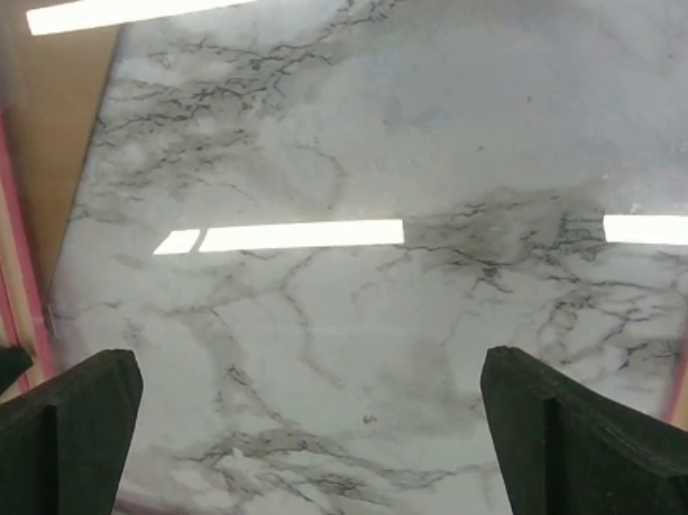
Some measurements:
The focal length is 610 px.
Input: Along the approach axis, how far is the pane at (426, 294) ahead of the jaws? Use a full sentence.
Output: Only counting the approach direction, the pane at (426, 294) is forward of the fingertip plane by 8.0 centimeters.
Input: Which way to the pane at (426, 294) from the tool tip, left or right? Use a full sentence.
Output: The side of the gripper that the pane at (426, 294) is on is the right.
